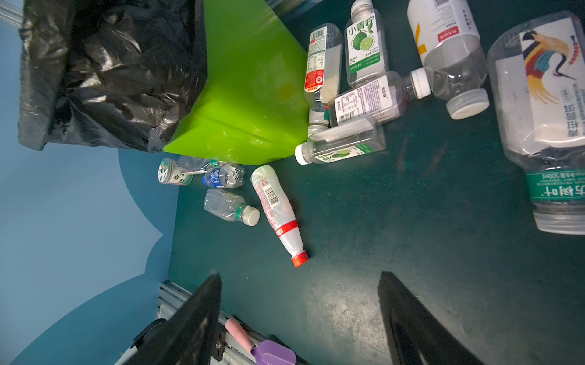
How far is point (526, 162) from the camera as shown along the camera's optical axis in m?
0.219

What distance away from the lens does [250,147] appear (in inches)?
15.84

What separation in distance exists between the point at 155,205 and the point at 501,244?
92.8 cm

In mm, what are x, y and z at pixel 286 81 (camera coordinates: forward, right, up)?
(375, -15, 147)

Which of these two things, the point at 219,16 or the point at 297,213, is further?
the point at 297,213

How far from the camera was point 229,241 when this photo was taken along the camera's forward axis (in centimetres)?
56.5

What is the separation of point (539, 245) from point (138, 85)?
45.6 centimetres

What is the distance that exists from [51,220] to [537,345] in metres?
1.007

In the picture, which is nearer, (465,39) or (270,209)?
(465,39)

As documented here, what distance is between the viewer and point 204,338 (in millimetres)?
83

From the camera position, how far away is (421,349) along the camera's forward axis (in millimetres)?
64

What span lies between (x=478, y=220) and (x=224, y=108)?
0.354m

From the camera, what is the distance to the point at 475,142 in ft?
0.911

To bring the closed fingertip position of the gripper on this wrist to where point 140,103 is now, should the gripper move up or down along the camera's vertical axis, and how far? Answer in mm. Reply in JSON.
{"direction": "up", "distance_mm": 114}

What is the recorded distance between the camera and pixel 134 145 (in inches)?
12.30

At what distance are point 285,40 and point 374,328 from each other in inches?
19.36

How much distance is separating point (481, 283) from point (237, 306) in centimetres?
48.5

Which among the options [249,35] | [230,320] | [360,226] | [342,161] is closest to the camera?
[249,35]

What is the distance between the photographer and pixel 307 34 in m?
0.503

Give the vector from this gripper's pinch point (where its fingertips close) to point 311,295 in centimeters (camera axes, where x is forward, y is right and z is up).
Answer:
(29.6, 3.4, -17.7)

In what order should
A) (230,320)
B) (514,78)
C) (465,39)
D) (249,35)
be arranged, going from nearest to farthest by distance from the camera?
(514,78), (465,39), (249,35), (230,320)

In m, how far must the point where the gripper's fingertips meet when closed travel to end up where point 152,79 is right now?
0.211

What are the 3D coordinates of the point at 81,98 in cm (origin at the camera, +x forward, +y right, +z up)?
(20.1, -20.9, 6.3)

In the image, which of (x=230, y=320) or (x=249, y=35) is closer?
(x=249, y=35)

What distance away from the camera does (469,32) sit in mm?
252

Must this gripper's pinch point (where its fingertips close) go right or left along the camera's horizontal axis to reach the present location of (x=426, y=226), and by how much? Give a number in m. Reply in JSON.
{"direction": "right", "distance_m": 0.191}

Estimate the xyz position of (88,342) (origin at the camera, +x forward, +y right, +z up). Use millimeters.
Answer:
(621, -621, -494)
